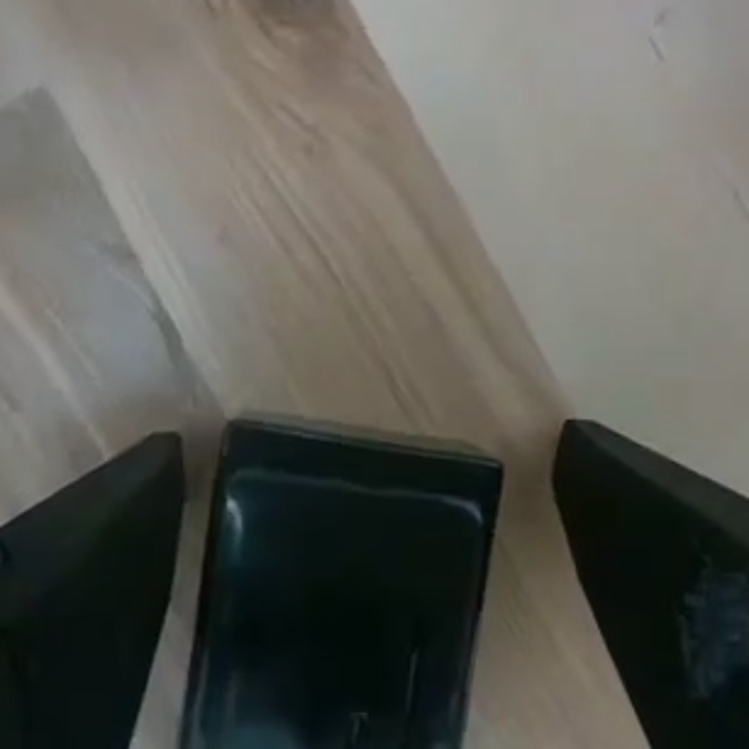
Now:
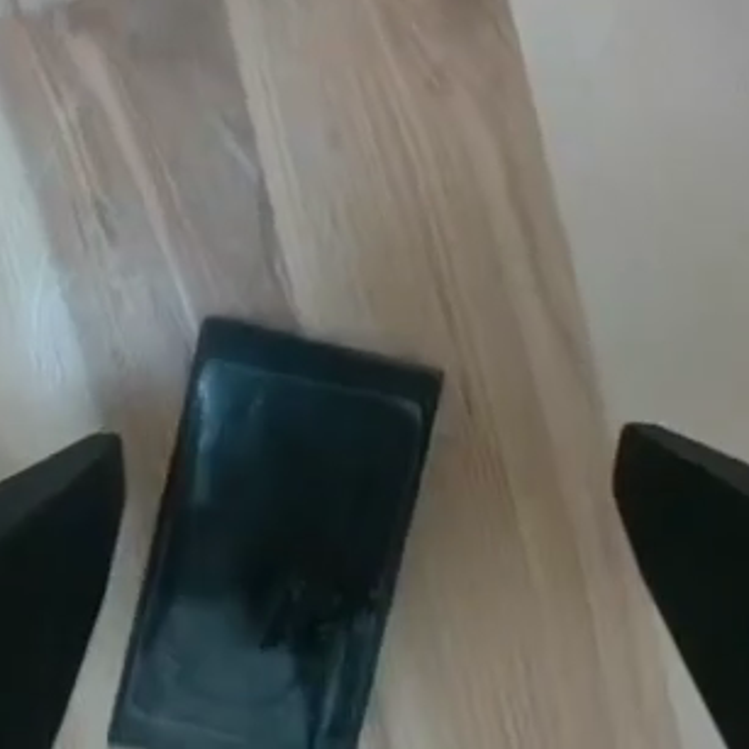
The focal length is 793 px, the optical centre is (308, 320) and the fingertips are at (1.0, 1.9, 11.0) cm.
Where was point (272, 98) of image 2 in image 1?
[145, 212]
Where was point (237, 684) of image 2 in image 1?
out of view
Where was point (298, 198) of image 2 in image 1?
[200, 310]
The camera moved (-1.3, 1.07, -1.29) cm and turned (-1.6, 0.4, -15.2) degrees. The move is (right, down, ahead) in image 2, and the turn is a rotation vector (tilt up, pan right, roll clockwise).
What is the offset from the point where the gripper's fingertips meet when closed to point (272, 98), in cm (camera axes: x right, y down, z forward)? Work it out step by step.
Same point in image 1: (145, 212)
Lens distortion: small
Without the rotation = (145, 212) rotated by (1.6, -0.4, 15.2) degrees = (176, 149)
Shift in x = 176 - 272 = -96 px
Pixels from centre = 176 - 308 = -132 px
Depth = (focal length * move right - pixels from centre * move ahead) / shift = (793 * (-1.3) - (-132) * (-1.29)) / (-96) = (-1030.9 - 170.28) / (-96) = -1201.18 / (-96) = 12.5 cm
Right of the camera = (x - centre x) * depth / focal length = (272 - 308) * 12.5 / 793 = -0.6 cm
Down from the camera = (y - centre y) * depth / focal length = (98 - 320) * 12.5 / 793 = -3.5 cm
Offset = (right, down, depth) - fingertips = (-0.6, -3.5, 12.5) - (1.0, 1.9, 11.0) = (-1.6, -5.4, 1.5) cm
Between the fingers? no
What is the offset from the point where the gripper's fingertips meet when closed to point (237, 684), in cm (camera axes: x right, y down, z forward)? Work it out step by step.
Same point in image 1: out of view, so can't triangulate
Depth ~ 11.3 cm
Right of the camera = (x - centre x) * depth / focal length = (237 - 308) * 11.3 / 793 = -1.0 cm
Down from the camera = (y - centre y) * depth / focal length = (684 - 320) * 11.3 / 793 = 5.2 cm
Offset = (right, down, depth) - fingertips = (-1.0, 5.2, 11.3) - (1.0, 1.9, 11.0) = (-2.0, 3.3, 0.3) cm
Between the fingers? no
